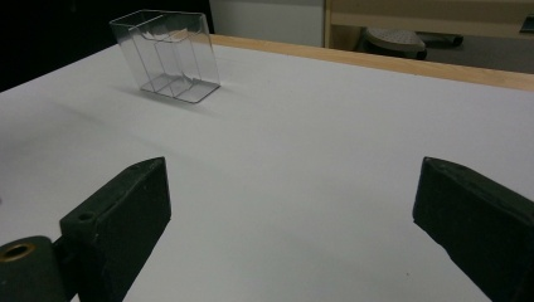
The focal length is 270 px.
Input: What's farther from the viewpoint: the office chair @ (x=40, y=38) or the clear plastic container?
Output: It would be the office chair.
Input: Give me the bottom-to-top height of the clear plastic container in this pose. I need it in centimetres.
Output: I'd say 9.7 centimetres.
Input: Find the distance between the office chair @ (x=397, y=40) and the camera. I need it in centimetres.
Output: 169.4 centimetres from the camera.
